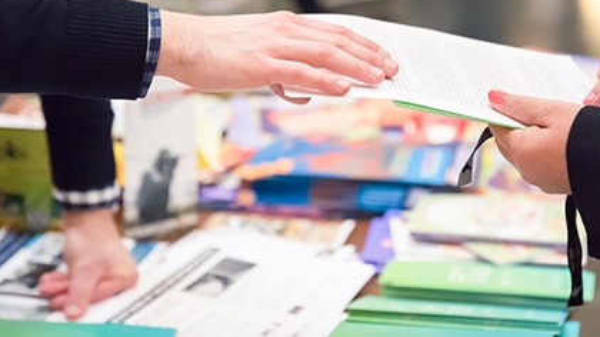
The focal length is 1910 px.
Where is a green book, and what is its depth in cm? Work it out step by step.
Position in the image: (482, 283)
Endpoints: (379, 277), (593, 289)
Size in pixels = √((593 - 379)² + (289 - 277)²) = 214 px
Real size ≈ 19.1 cm
Depth = focal length · real size / size in pixels = 1910 · 19.1 / 214 = 170.5 cm
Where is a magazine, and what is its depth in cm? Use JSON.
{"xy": [23, 262], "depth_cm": 181.2}
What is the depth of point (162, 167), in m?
1.856
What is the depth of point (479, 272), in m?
1.728
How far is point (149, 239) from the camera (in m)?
1.850
